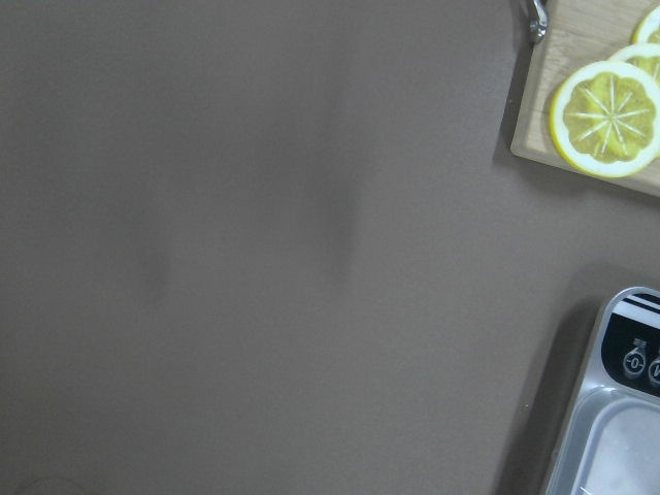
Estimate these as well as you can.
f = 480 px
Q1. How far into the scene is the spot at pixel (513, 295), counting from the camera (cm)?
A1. 25.9

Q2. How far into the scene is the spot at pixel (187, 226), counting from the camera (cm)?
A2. 24.3

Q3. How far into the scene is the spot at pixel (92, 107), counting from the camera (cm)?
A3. 23.9

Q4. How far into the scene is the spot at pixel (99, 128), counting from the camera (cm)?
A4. 23.9

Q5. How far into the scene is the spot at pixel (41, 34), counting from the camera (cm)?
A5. 23.6

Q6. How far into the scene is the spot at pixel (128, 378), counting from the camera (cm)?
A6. 24.0

